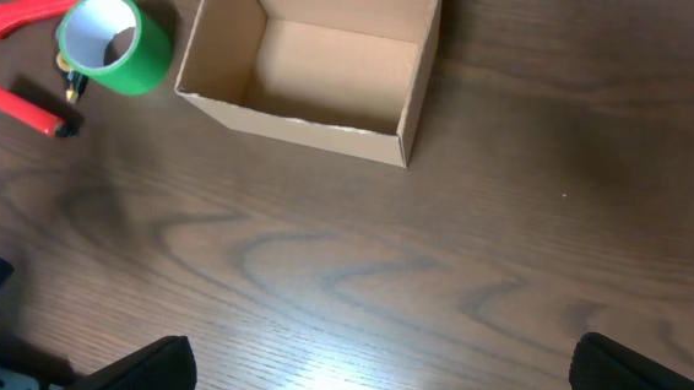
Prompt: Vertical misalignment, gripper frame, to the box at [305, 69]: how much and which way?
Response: Up by 41 millimeters

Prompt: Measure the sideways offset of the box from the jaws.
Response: Left by 81 millimeters

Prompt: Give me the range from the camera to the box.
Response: 419 millimeters

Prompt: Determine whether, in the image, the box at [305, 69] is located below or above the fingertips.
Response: Above

